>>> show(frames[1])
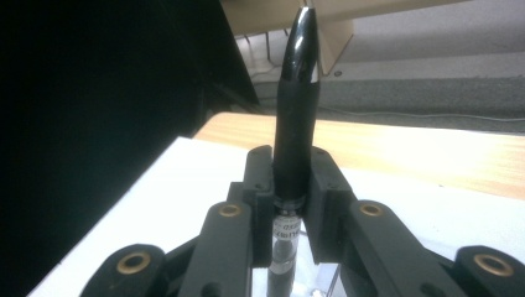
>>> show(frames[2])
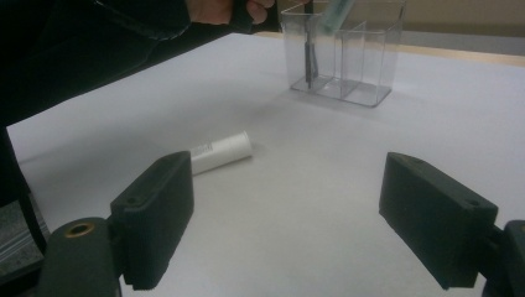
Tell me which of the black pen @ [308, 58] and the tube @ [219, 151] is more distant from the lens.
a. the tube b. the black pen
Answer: b
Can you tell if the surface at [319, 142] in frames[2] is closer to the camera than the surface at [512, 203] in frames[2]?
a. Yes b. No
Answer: b
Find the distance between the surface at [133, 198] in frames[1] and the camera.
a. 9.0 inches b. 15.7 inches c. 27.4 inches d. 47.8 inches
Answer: b
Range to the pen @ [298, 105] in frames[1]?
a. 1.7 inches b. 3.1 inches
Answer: b
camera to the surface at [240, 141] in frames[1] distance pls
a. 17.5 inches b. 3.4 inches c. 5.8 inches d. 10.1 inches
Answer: a
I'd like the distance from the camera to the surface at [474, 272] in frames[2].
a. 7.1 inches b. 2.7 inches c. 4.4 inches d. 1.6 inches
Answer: b
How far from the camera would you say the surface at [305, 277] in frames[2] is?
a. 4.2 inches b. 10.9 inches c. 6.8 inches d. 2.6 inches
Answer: c
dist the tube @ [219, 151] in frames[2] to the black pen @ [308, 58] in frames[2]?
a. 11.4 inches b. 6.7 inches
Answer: b
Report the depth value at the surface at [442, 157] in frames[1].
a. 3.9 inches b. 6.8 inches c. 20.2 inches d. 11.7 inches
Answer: d
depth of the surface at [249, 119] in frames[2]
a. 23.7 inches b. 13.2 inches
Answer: b
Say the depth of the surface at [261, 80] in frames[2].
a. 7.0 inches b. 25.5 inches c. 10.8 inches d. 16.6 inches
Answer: d
